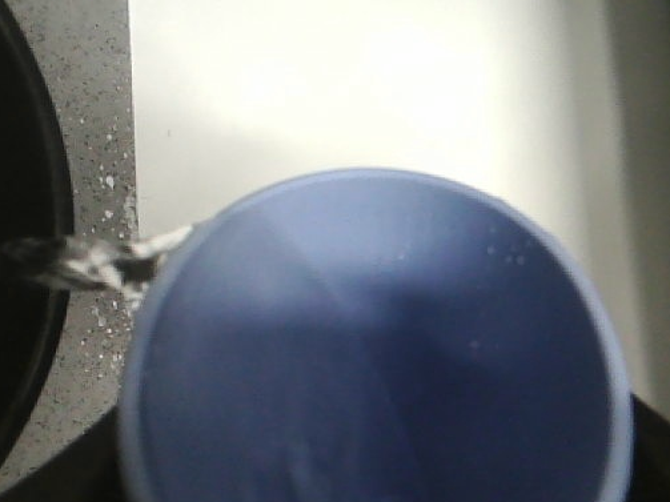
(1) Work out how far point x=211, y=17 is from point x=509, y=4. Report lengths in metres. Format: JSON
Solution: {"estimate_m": 0.171}
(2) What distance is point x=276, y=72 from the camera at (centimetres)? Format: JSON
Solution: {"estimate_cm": 35.5}
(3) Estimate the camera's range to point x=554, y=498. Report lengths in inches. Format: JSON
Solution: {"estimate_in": 4.3}
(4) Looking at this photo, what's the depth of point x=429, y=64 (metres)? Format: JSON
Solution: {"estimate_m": 0.315}
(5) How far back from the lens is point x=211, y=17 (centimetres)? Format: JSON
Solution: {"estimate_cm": 37.7}
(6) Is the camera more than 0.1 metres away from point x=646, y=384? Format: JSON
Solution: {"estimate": true}
